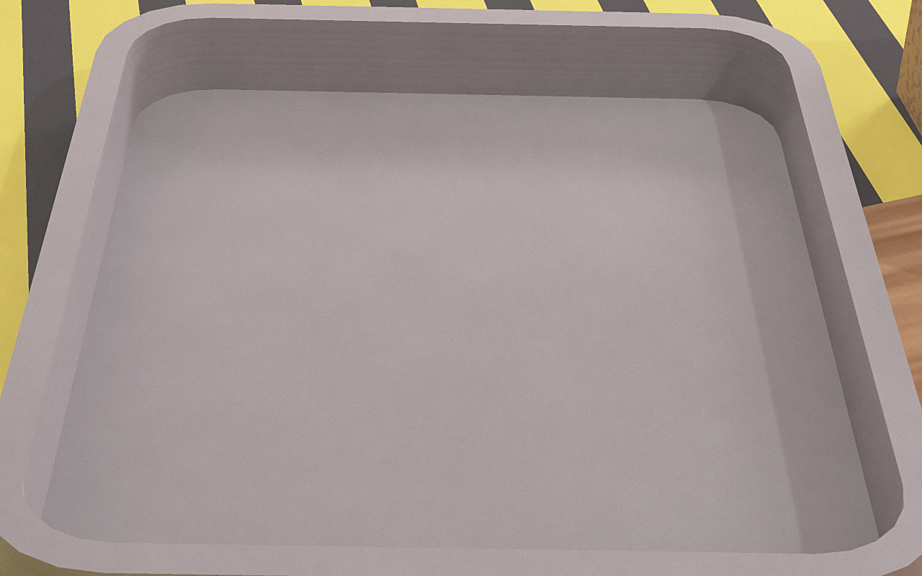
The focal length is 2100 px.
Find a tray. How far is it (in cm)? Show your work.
Location: (457, 307)
Endpoints: (30, 289), (886, 289)
Size in the image = 886 - 30 = 856 px
Physical size ≈ 17.2 cm
Distance from the camera = focal length * physical size / size in the image = 2100 * 17.2 / 856 = 42.2 cm
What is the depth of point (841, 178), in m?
0.46
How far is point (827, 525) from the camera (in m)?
0.40
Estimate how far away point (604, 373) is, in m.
0.43
